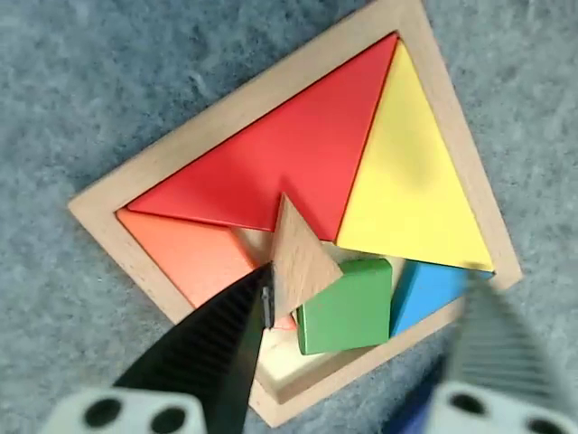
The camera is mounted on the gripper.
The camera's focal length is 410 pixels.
The real-world distance between the square wooden tray near <163, 166> and the point at <44, 397> is approximately 10.2 centimeters.
The actual distance between the point at <236, 304> and the point at <61, 34> is close to 8.9 centimeters.
The range from the camera to the square wooden tray near <163, 166> is 12.4 centimeters.
The image puts the point at <61, 34> at a depth of 11.3 centimeters.
The distance between the camera and the point at <465, 263> comes out to 16.5 centimeters.
Comparing how far the point at <32, 69> and the point at <44, 397> are from the camera, the farther is the point at <44, 397>.
Measured from the camera, the point at <239, 114> is 12.4 centimeters away.
